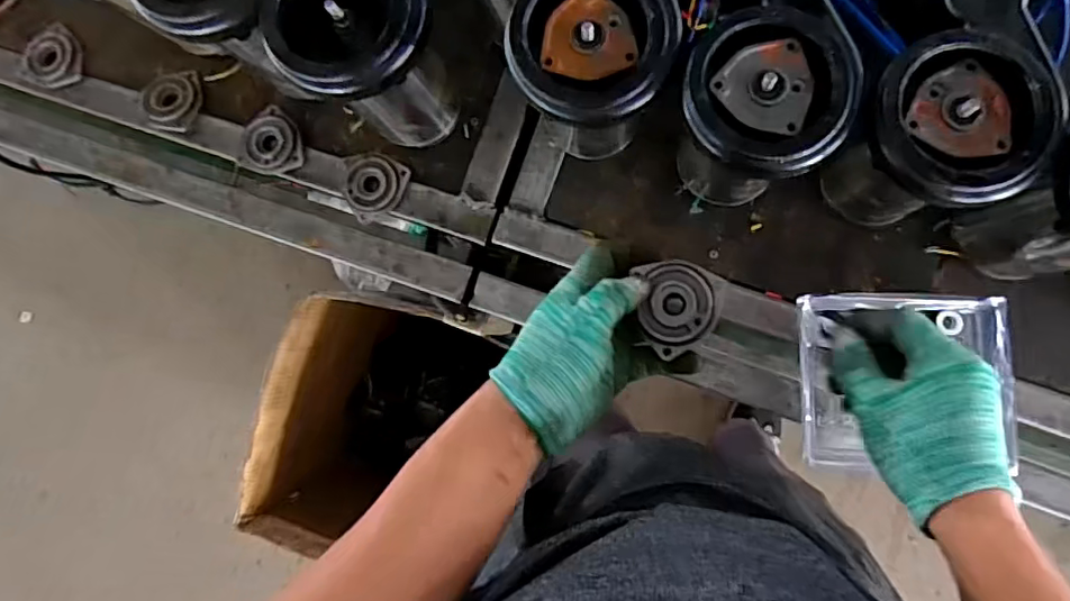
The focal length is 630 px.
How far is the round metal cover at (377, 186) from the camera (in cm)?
62.6
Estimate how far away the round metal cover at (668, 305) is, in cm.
44.0
